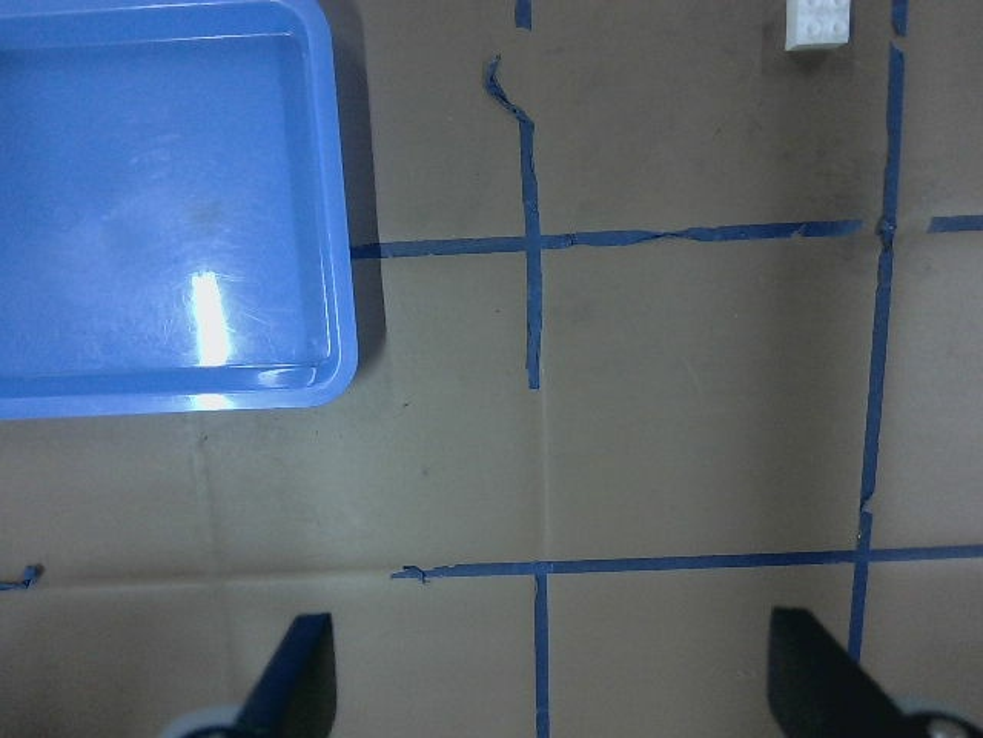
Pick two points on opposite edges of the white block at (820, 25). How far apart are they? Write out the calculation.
True size ≈ 3.5 cm
Edge pixels: (787, 25), (848, 25)
Apparent size = 848 - 787 = 61 px
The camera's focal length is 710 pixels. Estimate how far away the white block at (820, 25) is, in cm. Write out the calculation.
Depth = focal length × true size / apparent size = 710 × 3.5 / 61 = 40.7 cm
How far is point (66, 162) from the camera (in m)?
0.47
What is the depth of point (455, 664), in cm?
55.1
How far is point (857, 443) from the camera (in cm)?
50.8
